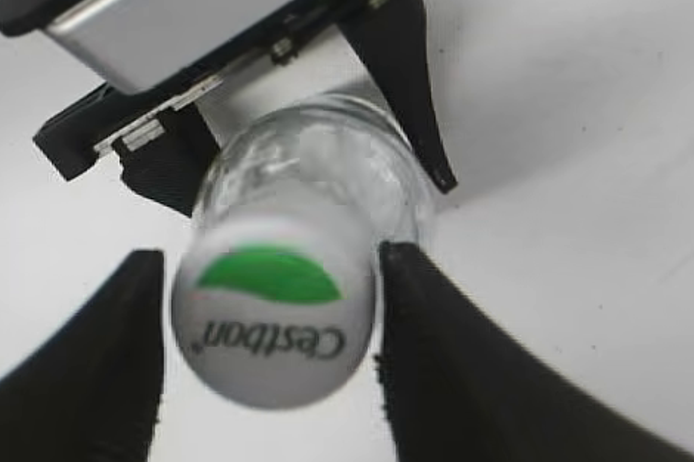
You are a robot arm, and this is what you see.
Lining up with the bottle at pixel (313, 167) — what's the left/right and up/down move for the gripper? Right 1.0 cm, then up 0.7 cm.
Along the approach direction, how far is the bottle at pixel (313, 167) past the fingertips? 3.9 cm.
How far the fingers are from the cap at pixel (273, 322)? 1.5 cm.
